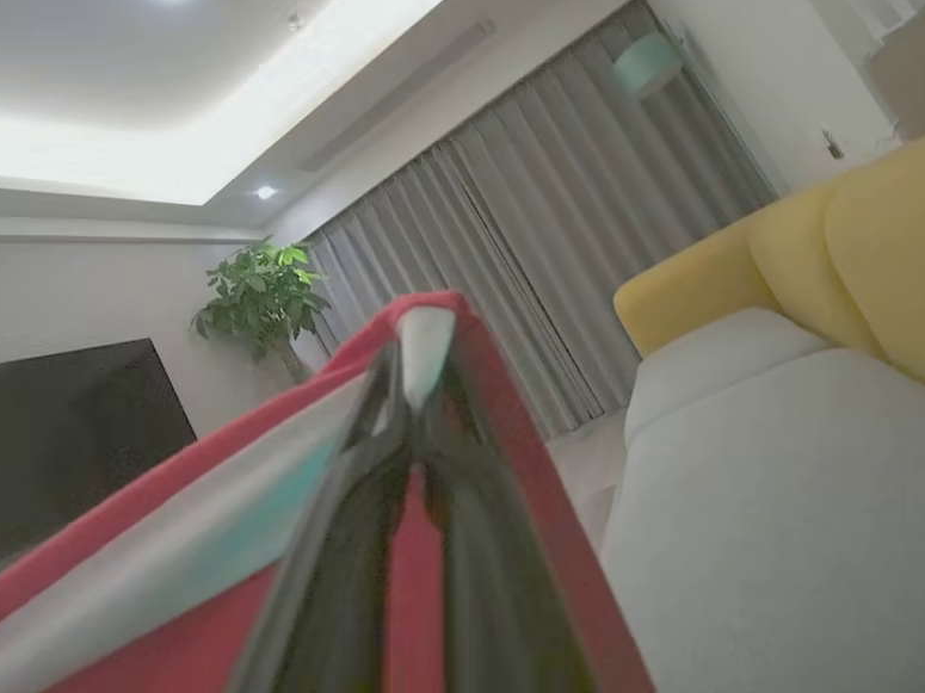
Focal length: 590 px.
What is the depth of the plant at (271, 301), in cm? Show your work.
Actual size ≈ 75.2 cm
Edge pixels: (207, 271), (315, 321)
Size in the image = √((315 − 207)² + (321 − 271)²) = 119 px
Depth = focal length × actual size ÷ size in the image = 590 × 75.2 ÷ 119 = 372.8 cm
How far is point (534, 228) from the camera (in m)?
3.727
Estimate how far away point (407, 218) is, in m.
4.079
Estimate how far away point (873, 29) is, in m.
1.398
